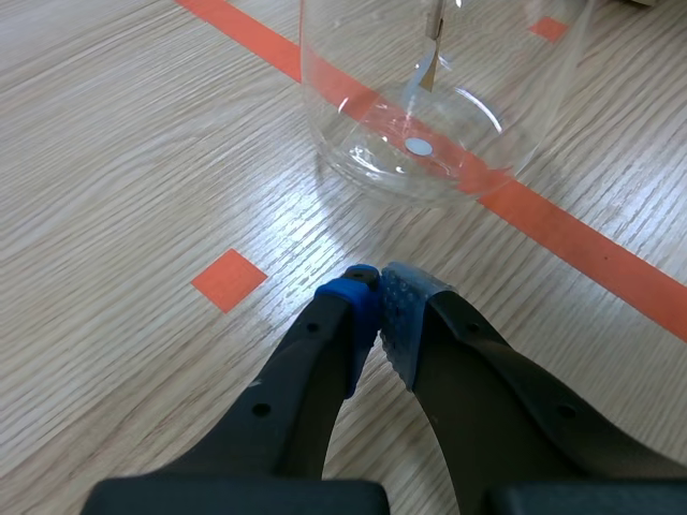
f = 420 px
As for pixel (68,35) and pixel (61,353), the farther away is pixel (68,35).
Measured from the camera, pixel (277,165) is 7 inches away.
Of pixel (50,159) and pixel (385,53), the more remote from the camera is pixel (385,53).
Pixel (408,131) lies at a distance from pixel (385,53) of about 2 inches.
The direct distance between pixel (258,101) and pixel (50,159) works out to 4 inches.
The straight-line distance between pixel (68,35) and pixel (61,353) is 8 inches.
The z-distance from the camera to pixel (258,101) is 8 inches.
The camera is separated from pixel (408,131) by 7 inches.
